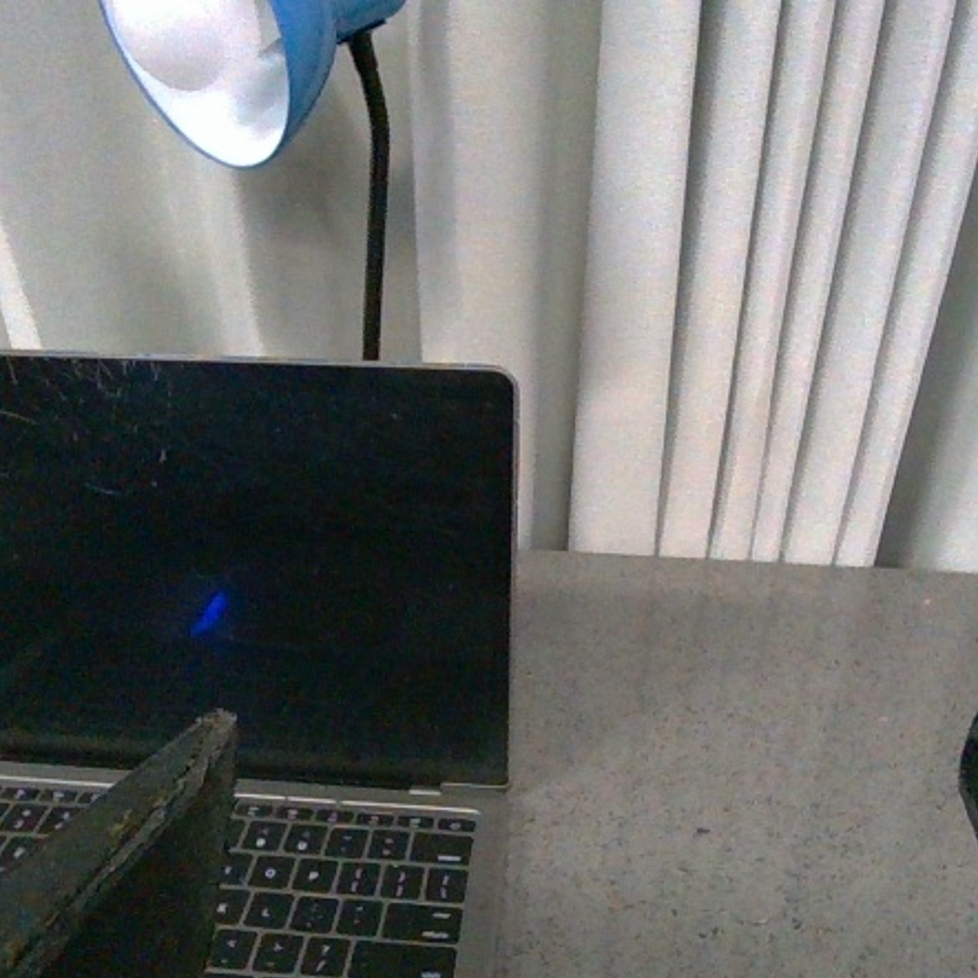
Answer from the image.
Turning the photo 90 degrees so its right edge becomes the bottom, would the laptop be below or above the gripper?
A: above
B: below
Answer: A
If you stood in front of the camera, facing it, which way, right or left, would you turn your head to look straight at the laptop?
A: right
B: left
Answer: A
